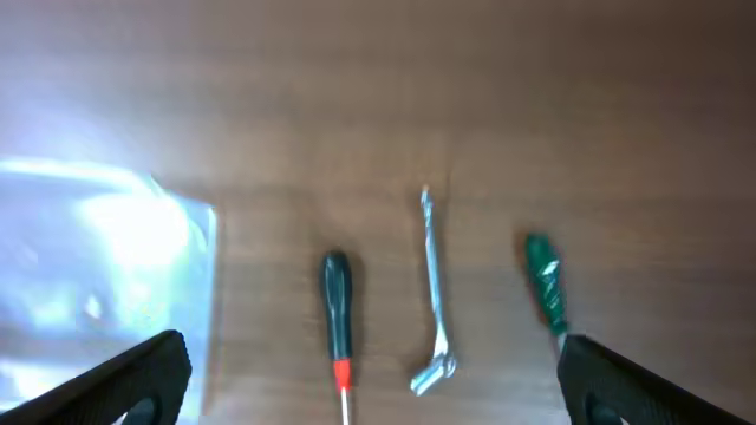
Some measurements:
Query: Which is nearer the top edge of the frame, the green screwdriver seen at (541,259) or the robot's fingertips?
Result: The green screwdriver seen at (541,259).
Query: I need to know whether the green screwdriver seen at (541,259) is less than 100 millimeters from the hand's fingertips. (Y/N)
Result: N.
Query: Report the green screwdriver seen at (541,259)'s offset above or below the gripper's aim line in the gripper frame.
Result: 74 millimeters down.
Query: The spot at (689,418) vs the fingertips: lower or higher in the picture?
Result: Lower.
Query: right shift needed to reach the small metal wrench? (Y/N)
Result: Y.
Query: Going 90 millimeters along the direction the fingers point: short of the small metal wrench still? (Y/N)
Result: Y.
